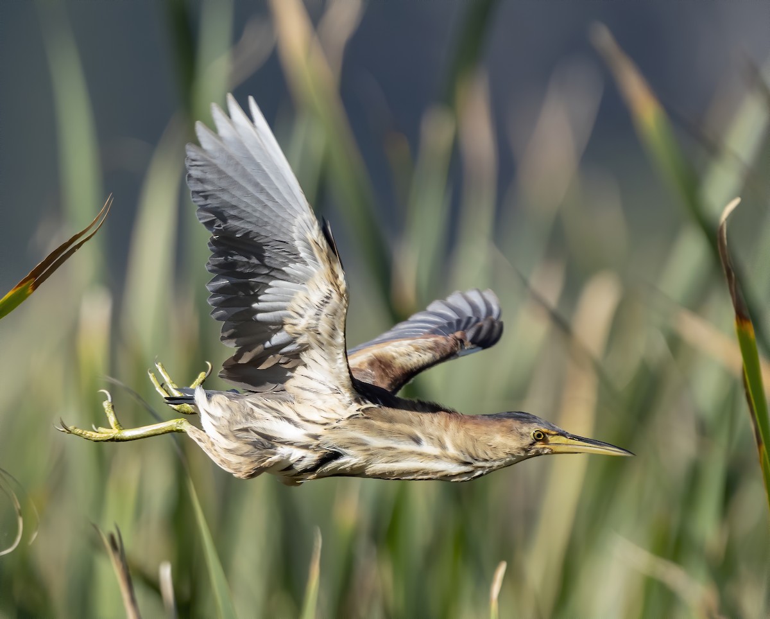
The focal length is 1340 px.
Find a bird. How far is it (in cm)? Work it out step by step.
Pixel: (308, 345)
Edge pixels: (185, 164), (466, 480)
Apparent span = √((466 - 185)² + (480 - 164)²) = 423 px
Actual span ≈ 23.5 cm
Depth = focal length × actual span / apparent span = 1340 × 23.5 / 423 = 74.4 cm
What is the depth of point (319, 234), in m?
0.696
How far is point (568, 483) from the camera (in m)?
0.971
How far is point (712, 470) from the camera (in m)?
0.881
